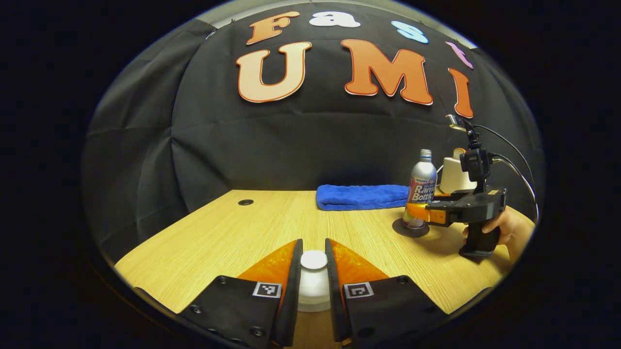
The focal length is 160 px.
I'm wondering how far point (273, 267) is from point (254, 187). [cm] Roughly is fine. 58
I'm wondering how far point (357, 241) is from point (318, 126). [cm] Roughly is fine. 43
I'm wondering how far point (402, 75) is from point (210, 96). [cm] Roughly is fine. 79
